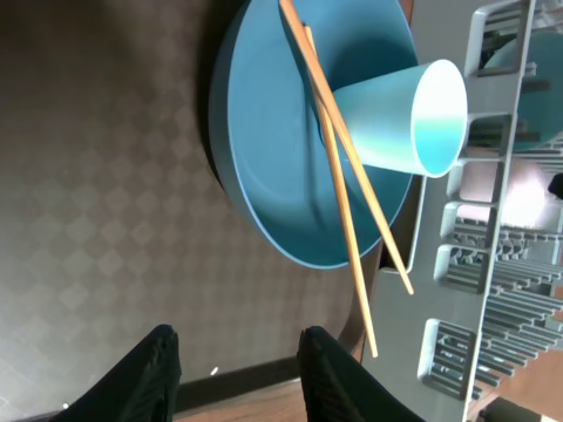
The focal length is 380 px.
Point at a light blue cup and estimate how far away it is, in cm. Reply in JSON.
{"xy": [402, 107], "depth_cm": 23.2}
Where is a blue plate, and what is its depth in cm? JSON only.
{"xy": [266, 142], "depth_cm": 26.9}
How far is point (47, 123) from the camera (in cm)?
18.2
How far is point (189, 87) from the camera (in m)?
0.229
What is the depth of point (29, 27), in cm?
17.2
